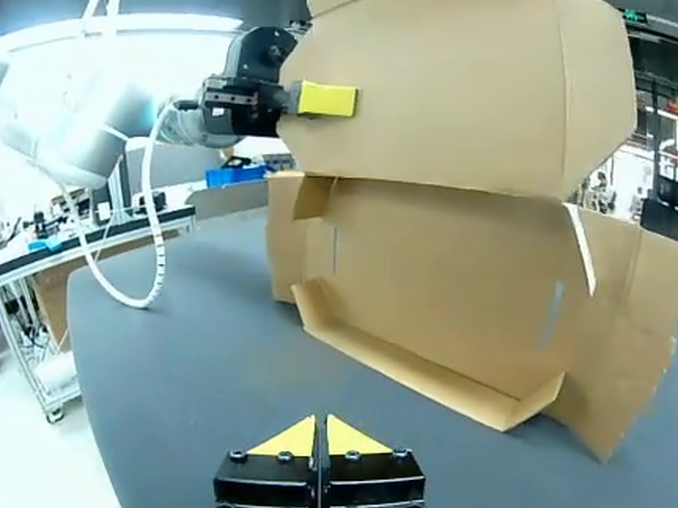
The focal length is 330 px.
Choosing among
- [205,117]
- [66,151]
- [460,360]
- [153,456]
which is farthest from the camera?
[66,151]

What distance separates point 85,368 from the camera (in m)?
0.219

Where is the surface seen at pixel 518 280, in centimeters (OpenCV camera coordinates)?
(11.3, 1.3, 18.6)

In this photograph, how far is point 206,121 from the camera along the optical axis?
26.3 centimetres

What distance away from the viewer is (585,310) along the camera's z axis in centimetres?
15.4

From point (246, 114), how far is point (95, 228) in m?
1.197

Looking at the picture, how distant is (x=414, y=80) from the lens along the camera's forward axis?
172mm

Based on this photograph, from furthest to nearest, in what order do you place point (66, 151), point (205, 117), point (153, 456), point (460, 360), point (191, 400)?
1. point (66, 151)
2. point (205, 117)
3. point (460, 360)
4. point (191, 400)
5. point (153, 456)

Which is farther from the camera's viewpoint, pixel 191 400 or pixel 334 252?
pixel 334 252

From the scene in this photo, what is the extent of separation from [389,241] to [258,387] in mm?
147

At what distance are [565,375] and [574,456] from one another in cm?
5.4

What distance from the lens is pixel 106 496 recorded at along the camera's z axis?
0.650 metres

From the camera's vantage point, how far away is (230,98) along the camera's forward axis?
237 mm

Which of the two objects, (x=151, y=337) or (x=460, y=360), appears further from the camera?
(x=151, y=337)

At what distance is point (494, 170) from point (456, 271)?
0.290 feet

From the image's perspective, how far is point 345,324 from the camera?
0.307m

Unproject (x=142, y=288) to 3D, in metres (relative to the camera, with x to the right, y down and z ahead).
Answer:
(-0.271, 0.040, 0.399)

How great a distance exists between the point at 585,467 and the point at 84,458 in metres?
1.414

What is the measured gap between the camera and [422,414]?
7.43 inches

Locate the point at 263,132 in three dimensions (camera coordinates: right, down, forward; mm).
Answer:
(-65, -110, 278)

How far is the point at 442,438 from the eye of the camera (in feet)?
0.551

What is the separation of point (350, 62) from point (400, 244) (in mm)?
140

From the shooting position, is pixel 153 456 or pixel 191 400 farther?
pixel 191 400
